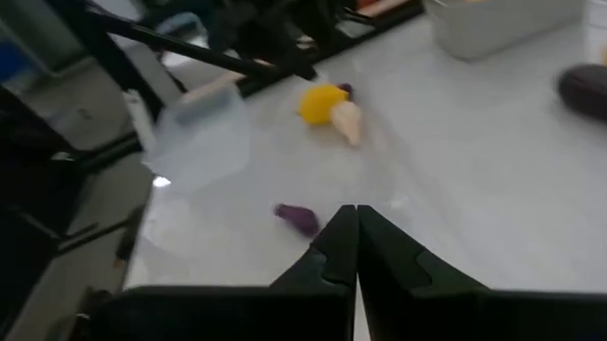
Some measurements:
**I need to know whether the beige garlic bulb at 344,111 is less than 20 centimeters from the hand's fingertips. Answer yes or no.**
no

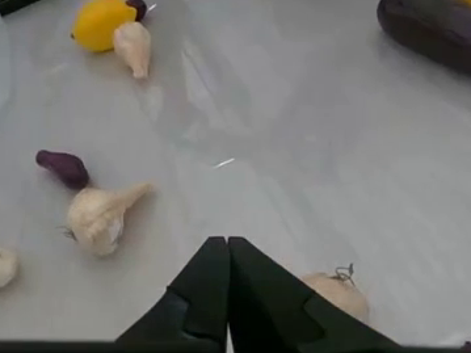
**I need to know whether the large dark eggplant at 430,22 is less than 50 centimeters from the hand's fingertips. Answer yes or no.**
yes

